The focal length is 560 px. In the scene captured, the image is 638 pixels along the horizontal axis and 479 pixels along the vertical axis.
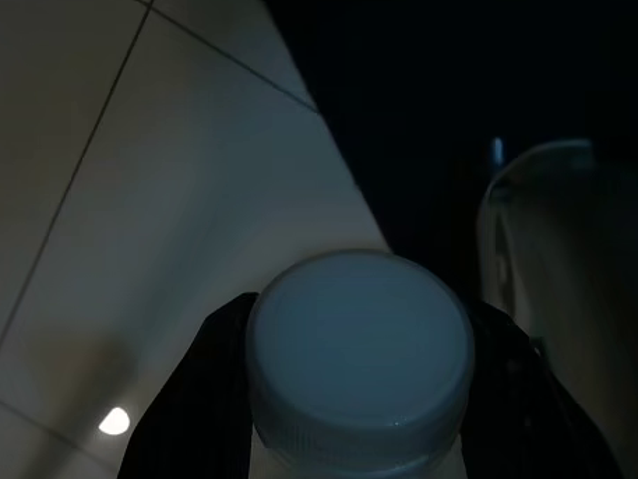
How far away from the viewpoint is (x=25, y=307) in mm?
817

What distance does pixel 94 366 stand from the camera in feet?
2.693

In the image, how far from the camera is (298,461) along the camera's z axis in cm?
8.2

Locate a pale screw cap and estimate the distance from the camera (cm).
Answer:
(359,347), 8.3 cm

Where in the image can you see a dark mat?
(539,38)

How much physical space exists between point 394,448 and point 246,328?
0.095ft

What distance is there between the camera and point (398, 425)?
7.6 centimetres

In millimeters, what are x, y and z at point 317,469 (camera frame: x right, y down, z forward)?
(0, 33, 80)

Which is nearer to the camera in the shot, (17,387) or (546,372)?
(546,372)

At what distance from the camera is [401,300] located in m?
0.090

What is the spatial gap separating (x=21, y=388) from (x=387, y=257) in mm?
895

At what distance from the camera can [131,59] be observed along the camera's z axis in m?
0.662

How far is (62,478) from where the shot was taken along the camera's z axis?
33.80 inches

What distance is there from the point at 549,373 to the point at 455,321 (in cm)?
1.5

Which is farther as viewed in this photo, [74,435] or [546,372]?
[74,435]

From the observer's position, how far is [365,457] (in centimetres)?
7.7

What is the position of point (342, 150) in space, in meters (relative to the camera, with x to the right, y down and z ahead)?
(0.028, -0.101, 0.645)

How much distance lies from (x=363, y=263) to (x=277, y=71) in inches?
22.25

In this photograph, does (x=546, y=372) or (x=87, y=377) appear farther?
(x=87, y=377)
